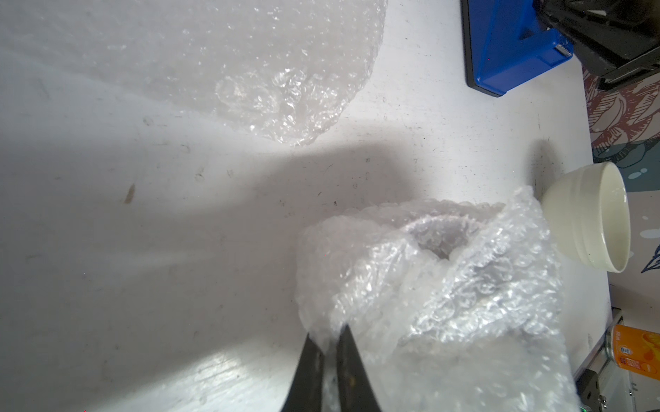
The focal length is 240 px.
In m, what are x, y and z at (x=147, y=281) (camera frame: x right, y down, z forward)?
(-0.080, 0.031, 0.103)

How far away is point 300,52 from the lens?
0.466ft

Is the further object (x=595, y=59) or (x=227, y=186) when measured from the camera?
(x=595, y=59)

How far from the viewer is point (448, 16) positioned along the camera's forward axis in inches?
9.06

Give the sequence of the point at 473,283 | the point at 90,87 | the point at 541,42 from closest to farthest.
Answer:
the point at 90,87 → the point at 473,283 → the point at 541,42

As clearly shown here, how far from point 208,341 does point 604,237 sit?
386 mm

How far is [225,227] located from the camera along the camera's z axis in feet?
0.391

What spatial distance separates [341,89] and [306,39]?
0.035 metres

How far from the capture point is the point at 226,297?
4.70 inches

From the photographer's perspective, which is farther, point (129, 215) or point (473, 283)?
point (473, 283)

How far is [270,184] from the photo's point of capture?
131mm

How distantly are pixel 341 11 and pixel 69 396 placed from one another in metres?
0.232

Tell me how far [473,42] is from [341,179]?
8.15 inches

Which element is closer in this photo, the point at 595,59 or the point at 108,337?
the point at 108,337

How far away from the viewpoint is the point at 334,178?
153 mm

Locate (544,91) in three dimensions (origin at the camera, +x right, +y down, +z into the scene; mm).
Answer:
(312, -157, 343)

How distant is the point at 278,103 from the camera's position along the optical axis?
0.134 m

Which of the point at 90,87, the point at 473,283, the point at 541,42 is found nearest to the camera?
the point at 90,87

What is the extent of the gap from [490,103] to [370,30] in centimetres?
17.4

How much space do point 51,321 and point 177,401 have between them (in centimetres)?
5.9

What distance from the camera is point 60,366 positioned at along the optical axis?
0.294 feet

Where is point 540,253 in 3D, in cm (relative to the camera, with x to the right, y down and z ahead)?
(11.1, 2.3, 12.6)

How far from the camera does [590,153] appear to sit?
1.446 feet
